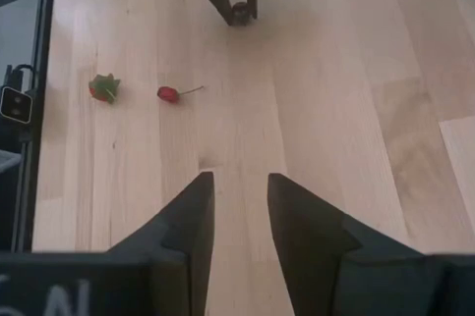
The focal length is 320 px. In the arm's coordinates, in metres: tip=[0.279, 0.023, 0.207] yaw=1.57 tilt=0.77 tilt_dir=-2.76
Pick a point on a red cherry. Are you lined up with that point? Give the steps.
Red cherry: at (168, 92)
Spot straight below the gripper: (302, 231)
Gap right in the picture ≈ -0.134 m
Gap up in the picture ≈ 0.156 m
Picture right, in the arm's axes = (cos(yaw), sin(yaw)) = (cos(1.57), sin(1.57)) = (0.001, 1.000)
Picture up, in the arm's axes = (-sin(yaw), cos(yaw)) = (-1.000, 0.001)
Move = gap right × picture right + gap up × picture up = -0.134 × (0.001, 1.000) + 0.156 × (-1.000, 0.001) = (-0.156, -0.134) m
New position = tip + move = (0.279, 0.023) + (-0.156, -0.134) = (0.123, -0.111) m
Length of the move = √((-0.156)² + (-0.134)²) = 0.206 m
Lined up (within 0.02 m)? 0.206 ≥ 0.02, so no
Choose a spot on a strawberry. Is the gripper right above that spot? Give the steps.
Strawberry: at (104, 87)
Spot straight below the gripper: (302, 231)
Gap right in the picture ≈ -0.220 m
Gap up in the picture ≈ 0.175 m
Picture right, in the arm's axes = (cos(yaw), sin(yaw)) = (cos(1.57), sin(1.57)) = (0.001, 1.000)
Picture up, in the arm's axes = (-sin(yaw), cos(yaw)) = (-1.000, 0.001)
Move = gap right × picture right + gap up × picture up = -0.220 × (0.001, 1.000) + 0.175 × (-1.000, 0.001) = (-0.175, -0.220) m
New position = tip + move = (0.279, 0.023) + (-0.175, -0.220) = (0.104, -0.197) m
Length of the move = √((-0.175)² + (-0.220)²) = 0.281 m
Lined up (within 0.02 m)? 0.281 ≥ 0.02, so no
